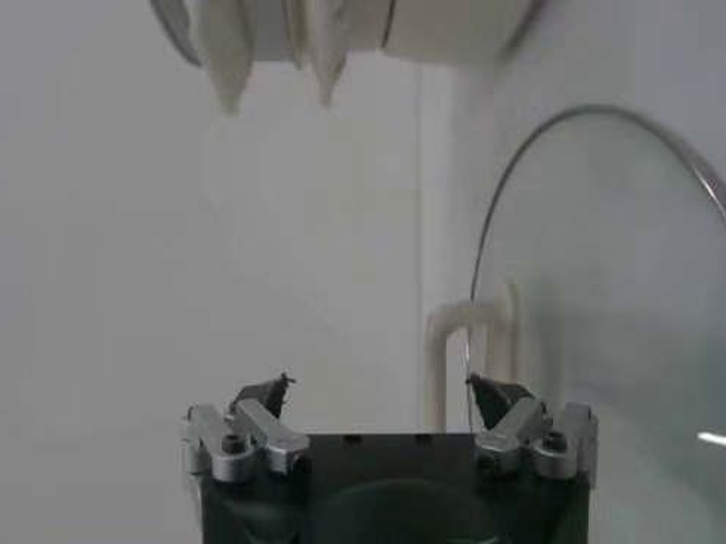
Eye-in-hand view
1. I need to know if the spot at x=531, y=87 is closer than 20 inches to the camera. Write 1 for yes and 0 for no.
1
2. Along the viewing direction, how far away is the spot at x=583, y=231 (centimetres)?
24.7 centimetres from the camera.
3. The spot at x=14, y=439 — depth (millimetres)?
Looks like 612 millimetres.
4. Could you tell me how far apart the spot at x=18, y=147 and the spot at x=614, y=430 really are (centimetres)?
approx 72.7 centimetres
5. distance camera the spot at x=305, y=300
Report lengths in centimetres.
Estimated at 65.5 centimetres.
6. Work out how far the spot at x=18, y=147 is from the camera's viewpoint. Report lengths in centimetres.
That's 61.9 centimetres.
